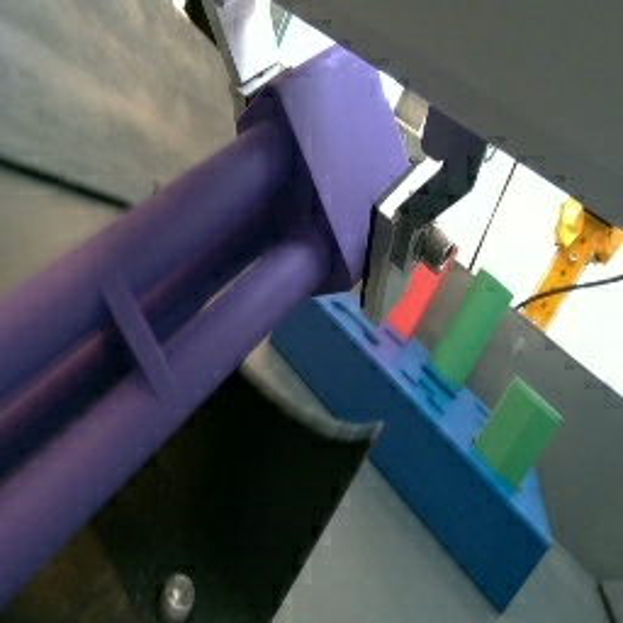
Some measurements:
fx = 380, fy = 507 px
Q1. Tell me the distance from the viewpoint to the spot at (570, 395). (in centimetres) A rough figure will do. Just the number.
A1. 46

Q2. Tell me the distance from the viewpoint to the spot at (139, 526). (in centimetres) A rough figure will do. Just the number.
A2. 13

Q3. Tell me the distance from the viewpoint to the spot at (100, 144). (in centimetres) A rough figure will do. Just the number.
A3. 33

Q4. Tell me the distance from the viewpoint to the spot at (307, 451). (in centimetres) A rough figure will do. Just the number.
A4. 13

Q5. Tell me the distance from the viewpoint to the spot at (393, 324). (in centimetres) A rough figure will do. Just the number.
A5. 46

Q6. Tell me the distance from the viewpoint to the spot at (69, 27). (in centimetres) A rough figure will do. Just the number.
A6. 32

